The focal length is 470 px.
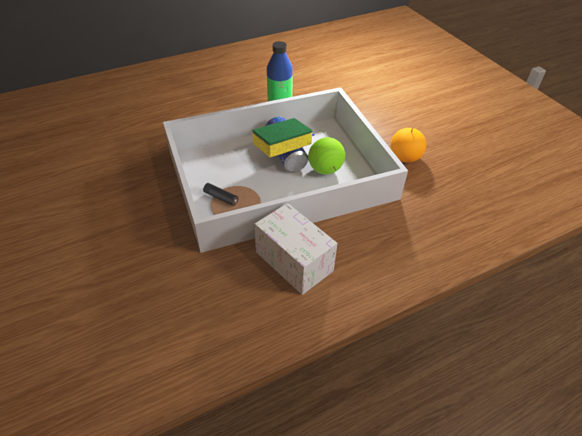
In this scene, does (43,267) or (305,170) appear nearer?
(43,267)

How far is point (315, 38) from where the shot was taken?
137.5cm

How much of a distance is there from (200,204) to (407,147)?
1.415 feet

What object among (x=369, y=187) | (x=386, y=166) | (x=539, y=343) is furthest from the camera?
(x=539, y=343)

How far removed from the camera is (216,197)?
89.2cm

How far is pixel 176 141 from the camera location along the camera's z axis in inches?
38.93

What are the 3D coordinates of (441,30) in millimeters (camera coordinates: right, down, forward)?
(457, -570, 1421)

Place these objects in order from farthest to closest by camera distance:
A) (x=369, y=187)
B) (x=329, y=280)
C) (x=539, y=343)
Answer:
(x=539, y=343) → (x=369, y=187) → (x=329, y=280)

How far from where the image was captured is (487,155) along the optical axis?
3.341ft

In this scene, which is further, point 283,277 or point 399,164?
point 399,164

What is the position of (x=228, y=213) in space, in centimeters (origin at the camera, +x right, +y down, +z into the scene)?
(-10.6, -0.8, 78.4)

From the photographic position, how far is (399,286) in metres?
0.779

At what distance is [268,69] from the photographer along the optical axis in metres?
1.011

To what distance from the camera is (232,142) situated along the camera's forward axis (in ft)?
3.380

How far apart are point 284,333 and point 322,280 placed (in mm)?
119

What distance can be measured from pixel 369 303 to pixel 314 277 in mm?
99

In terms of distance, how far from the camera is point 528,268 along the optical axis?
1841 millimetres

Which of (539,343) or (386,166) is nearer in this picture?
(386,166)

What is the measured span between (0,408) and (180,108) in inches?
28.50

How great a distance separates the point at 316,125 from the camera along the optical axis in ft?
3.535

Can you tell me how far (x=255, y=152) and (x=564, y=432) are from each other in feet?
4.180

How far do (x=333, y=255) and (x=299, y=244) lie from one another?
0.063m

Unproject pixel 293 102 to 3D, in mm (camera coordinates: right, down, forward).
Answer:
(6, -254, 1026)
